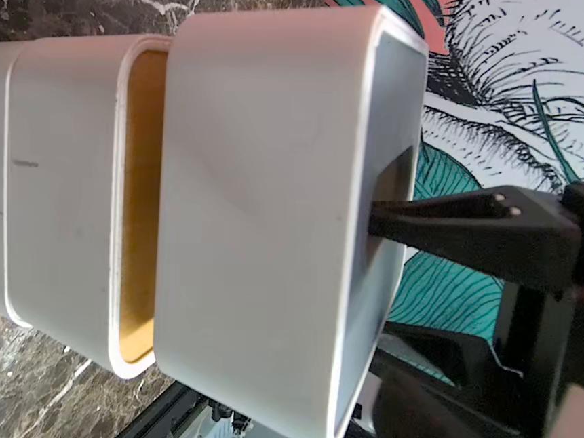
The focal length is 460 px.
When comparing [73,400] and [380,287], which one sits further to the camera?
[73,400]

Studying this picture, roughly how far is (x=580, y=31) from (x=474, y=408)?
0.663 meters

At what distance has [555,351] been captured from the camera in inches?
7.61

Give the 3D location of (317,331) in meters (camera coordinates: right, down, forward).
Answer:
(0.005, 0.027, 0.135)

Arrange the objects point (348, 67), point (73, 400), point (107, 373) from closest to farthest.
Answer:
point (348, 67) < point (73, 400) < point (107, 373)

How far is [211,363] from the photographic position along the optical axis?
0.488 feet

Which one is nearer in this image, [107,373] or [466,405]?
[466,405]

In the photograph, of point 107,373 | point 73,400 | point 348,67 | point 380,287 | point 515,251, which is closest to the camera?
point 348,67

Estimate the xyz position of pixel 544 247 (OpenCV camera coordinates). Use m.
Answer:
(0.076, 0.006, 0.184)

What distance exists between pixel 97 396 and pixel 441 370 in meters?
0.243

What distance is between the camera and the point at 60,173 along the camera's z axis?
0.505 feet

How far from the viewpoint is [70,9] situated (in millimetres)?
247

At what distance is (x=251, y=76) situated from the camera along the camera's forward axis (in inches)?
4.91

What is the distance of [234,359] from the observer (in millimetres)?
146

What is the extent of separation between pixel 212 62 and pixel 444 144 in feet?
2.357

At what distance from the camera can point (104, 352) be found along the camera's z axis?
16.2 cm

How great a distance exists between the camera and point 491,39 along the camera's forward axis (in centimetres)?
74.7

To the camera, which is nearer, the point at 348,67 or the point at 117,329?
the point at 348,67

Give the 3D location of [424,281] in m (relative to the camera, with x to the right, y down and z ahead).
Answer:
(0.195, 0.084, 0.865)

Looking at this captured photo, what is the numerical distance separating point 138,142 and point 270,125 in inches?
2.06

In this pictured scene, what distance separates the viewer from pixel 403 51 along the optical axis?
167 millimetres

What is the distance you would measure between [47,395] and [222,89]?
26.5 centimetres
